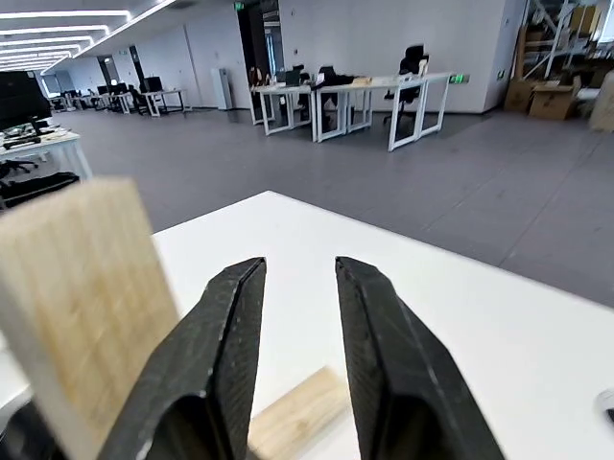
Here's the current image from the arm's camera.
[request] Camera-to-spot at <210, 303> range (inches)? Roughly is fine. Tell me briefly.
[reply] Around 3 inches.
[request] Please report the distance between the lens and the spot at <300, 437>. (Unit: inches) Roughly is fine. Answer in a sentence.
[reply] It's roughly 9 inches from the lens.
[request] I'm trying to tell which is farther from the camera, the spot at <364, 286> or the spot at <314, 398>. Tell me briefly.
[reply] The spot at <314, 398>.
[request] The spot at <336, 421> to the spot at <227, 209>, how far (inches)? Roughly is fine. Tell me briefly.
[reply] roughly 21 inches
[request] distance from camera to the spot at <227, 209> (inches)? Roughly is fine. Tell me briefly.
[reply] About 27 inches.
[request] Please tell me the depth of the spot at <336, 421> as seen from the camera. (Unit: inches) Roughly is fine. Tell me briefly.
[reply] 9 inches from the camera.
